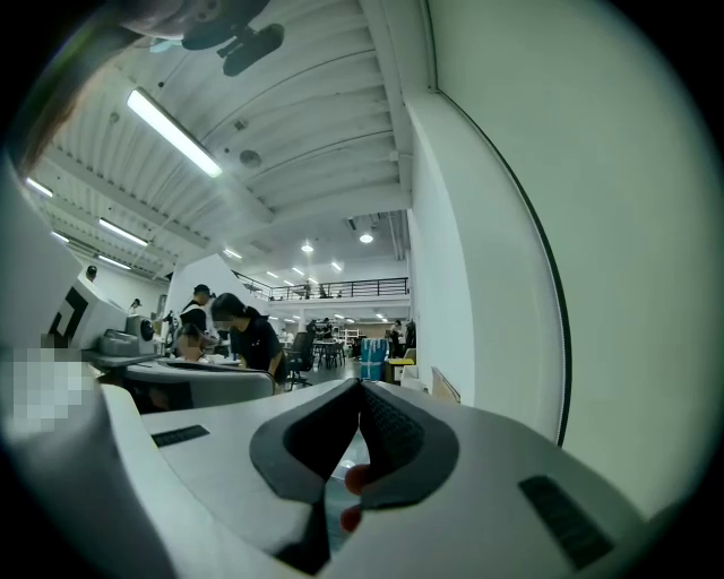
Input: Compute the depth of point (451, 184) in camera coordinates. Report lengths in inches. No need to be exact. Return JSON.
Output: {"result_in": 17}
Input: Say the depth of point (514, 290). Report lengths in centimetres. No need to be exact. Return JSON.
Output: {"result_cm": 31}
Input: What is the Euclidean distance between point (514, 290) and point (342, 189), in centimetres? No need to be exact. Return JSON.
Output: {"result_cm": 221}
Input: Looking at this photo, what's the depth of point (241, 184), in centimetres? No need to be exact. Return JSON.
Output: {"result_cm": 169}
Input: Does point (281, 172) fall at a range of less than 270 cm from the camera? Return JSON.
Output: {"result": true}
